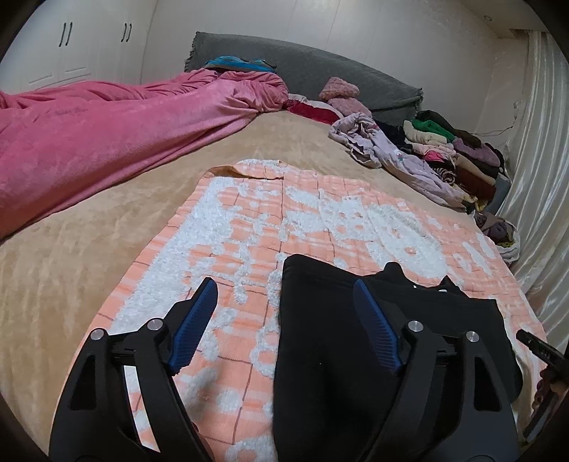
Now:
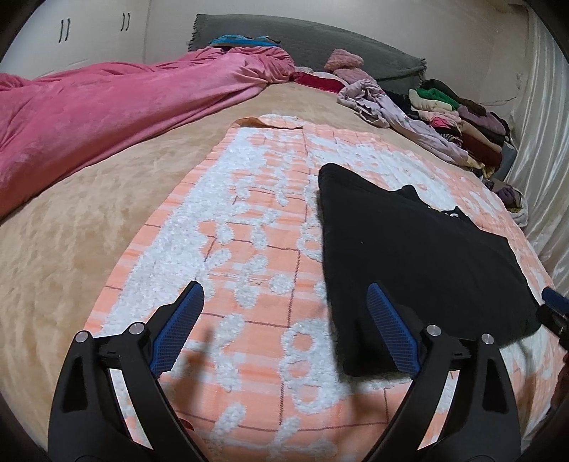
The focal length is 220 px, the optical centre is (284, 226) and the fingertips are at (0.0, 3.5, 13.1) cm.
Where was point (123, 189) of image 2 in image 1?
[82, 257]
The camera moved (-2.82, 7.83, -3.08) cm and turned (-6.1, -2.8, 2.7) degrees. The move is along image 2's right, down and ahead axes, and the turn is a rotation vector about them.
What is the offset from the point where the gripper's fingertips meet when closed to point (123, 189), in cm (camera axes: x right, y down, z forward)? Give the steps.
Same point in image 1: (82, 257)
Lens distortion: too large to triangulate
Estimated depth ≈ 22.6 cm
Right of the camera ≈ -20.8 cm
Down from the camera ≈ -4.8 cm
Offset = (right, down, depth) - fingertips = (-20.8, -4.8, 22.6) - (0.0, 3.5, 13.1) = (-20.8, -8.3, 9.5) cm
Between the fingers? no
